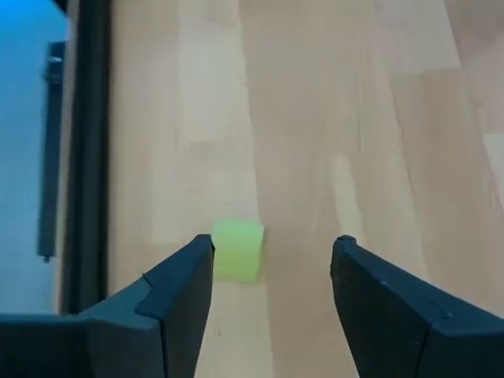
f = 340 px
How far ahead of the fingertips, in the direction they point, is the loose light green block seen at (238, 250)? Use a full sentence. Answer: Along the gripper's pointing direction, the loose light green block seen at (238, 250) lies ahead of the fingertips by 8.4 centimetres.
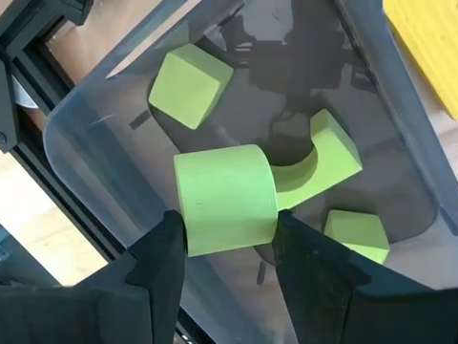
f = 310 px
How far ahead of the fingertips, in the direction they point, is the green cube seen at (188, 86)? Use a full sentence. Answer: Along the gripper's pointing direction, the green cube seen at (188, 86) lies ahead of the fingertips by 5.9 centimetres.
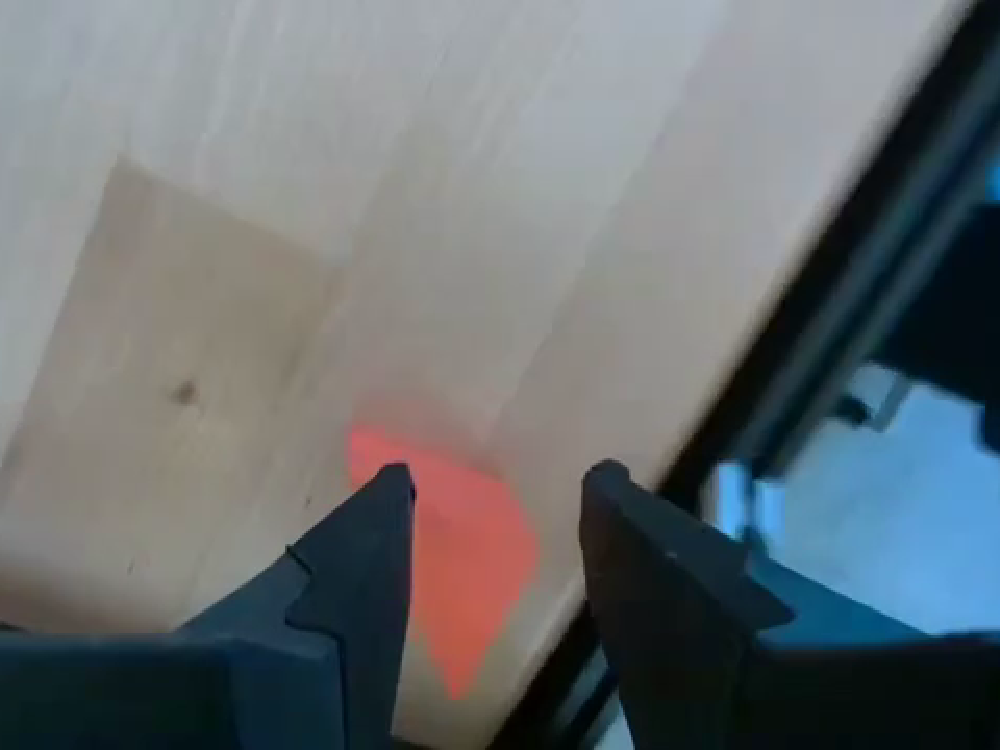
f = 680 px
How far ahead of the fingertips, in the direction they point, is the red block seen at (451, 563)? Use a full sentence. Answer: Along the gripper's pointing direction, the red block seen at (451, 563) lies ahead of the fingertips by 4.5 centimetres.
